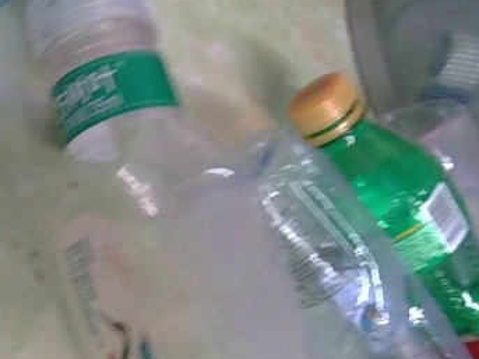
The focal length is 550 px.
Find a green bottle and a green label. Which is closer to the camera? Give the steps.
Green bottle: pixel (400, 180), depth ≈ 24.5 cm
Green label: pixel (113, 85), depth ≈ 16.3 cm
Compare the depths: 16.3 < 24.5
Closer: green label
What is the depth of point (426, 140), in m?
0.284
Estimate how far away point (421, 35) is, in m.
0.309
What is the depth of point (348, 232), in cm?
21.0
